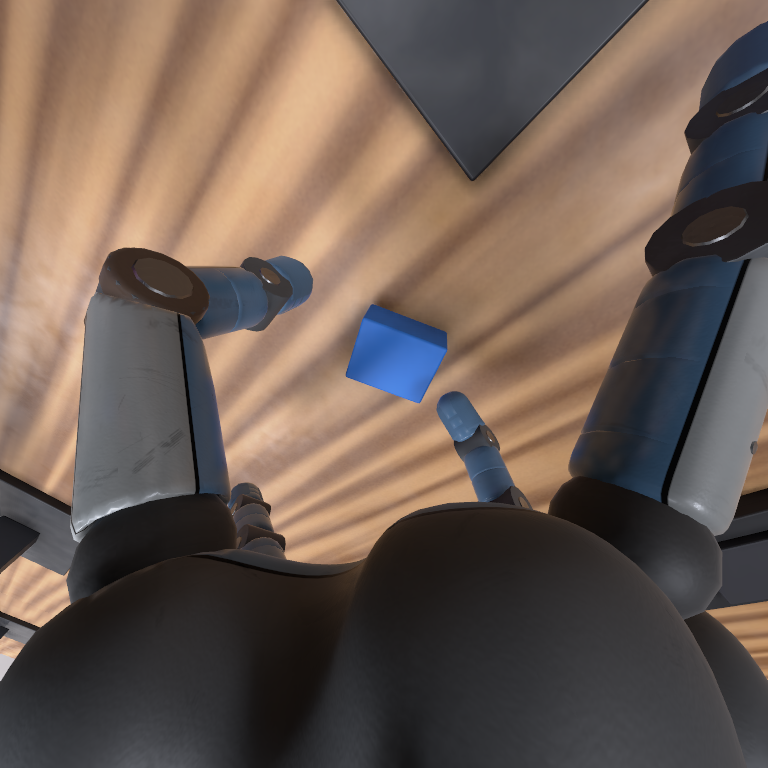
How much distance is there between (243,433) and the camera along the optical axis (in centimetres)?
32.2

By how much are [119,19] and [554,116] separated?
0.762 feet

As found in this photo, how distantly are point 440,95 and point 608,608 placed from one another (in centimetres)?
20.1

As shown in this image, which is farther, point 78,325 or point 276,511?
point 276,511

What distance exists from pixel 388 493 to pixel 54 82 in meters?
0.392

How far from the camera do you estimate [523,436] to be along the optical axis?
0.267m

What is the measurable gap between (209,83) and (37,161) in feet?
0.467

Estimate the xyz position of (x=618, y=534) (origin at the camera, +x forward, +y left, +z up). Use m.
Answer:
(0.046, -0.035, -0.023)

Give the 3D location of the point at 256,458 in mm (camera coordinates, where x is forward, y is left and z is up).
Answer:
(341, 142, -83)

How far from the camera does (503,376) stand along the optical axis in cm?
23.9

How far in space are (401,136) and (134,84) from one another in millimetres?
156

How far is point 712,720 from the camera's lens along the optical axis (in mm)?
25

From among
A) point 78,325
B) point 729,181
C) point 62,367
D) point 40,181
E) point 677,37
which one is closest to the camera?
point 729,181

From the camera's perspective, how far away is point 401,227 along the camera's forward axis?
19.3 cm

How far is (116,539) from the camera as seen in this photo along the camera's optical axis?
0.147 feet

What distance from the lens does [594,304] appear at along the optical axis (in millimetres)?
200

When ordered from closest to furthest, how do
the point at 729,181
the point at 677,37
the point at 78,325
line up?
the point at 729,181 < the point at 677,37 < the point at 78,325

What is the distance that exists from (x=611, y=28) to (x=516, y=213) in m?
0.073

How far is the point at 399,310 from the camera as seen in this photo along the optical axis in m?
0.223

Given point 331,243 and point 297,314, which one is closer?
point 331,243

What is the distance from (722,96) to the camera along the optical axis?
0.248 ft

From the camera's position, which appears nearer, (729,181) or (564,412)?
(729,181)

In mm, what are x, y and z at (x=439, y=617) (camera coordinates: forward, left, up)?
(26, -5, -20)
